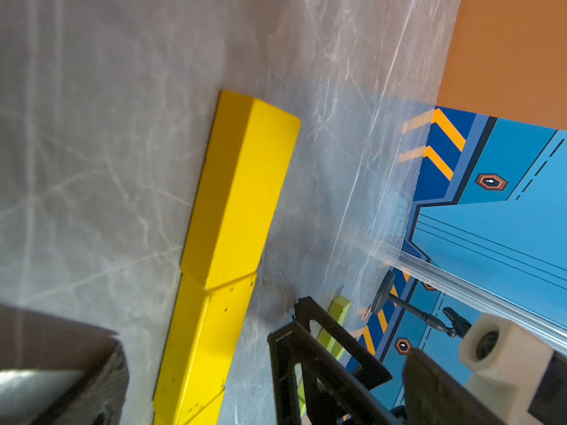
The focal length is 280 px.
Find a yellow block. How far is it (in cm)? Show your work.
Pixel: (253, 139)
Edge pixels: (214, 287), (262, 101)
Size in pixels = sqrt((262 - 214)^2 + (287 - 101)^2) = 192 px
Real size ≈ 5.9 cm
Depth = focal length * real size / size in pixels = 280 * 5.9 / 192 = 8.6 cm
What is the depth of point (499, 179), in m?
0.468
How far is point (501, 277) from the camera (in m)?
0.684
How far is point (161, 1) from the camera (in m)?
0.065
